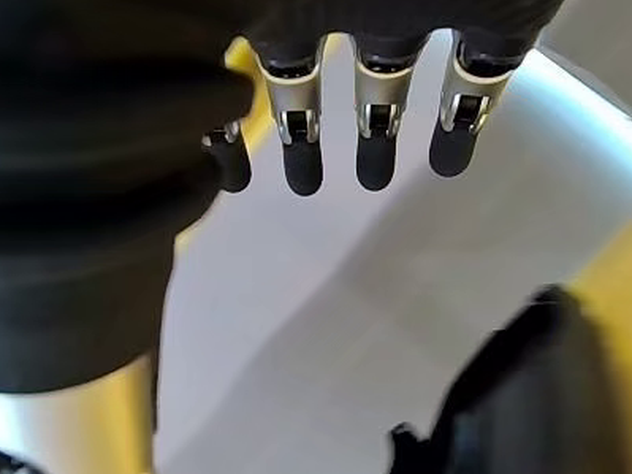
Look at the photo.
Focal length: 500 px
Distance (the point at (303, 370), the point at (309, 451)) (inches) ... 4.7
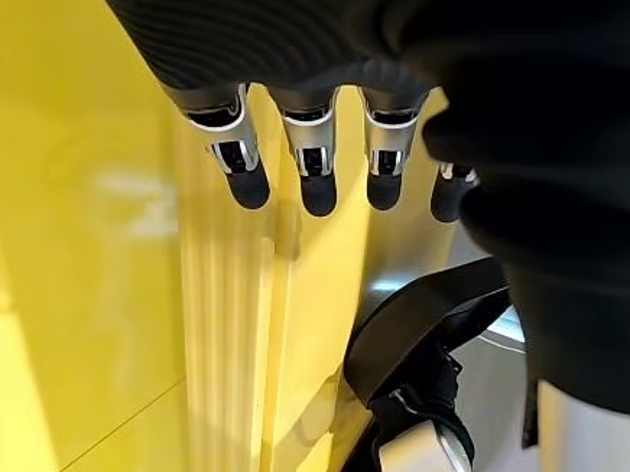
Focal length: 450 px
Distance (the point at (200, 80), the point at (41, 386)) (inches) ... 19.0
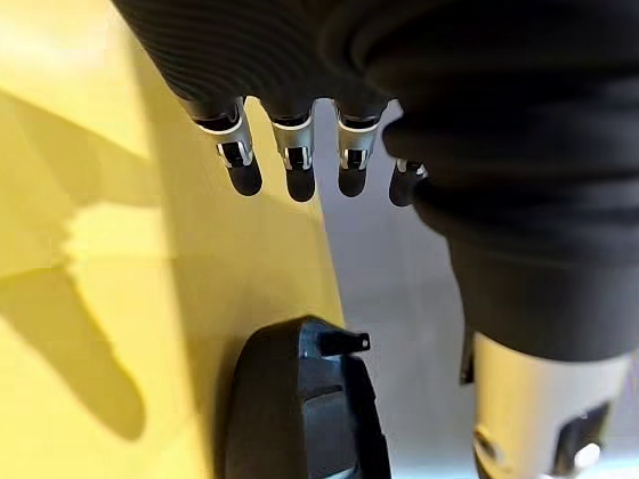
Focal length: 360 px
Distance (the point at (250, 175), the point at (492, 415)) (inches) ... 5.0
